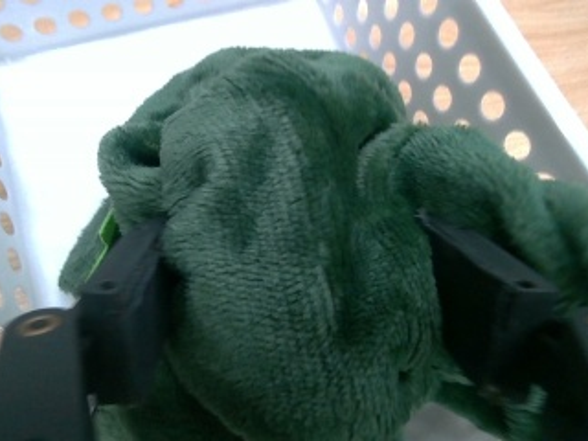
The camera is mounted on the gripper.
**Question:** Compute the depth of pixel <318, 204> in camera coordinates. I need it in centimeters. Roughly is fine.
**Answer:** ~8 centimeters.

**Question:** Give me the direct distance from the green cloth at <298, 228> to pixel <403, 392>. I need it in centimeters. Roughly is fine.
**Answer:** ~4 centimeters.

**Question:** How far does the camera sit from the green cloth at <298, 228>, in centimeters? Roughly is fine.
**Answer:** ~8 centimeters.

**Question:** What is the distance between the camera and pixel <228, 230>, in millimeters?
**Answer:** ~77 millimeters.

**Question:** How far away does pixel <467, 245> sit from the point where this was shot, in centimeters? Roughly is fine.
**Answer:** ~8 centimeters.

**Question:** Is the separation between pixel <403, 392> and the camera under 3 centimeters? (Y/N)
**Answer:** N.

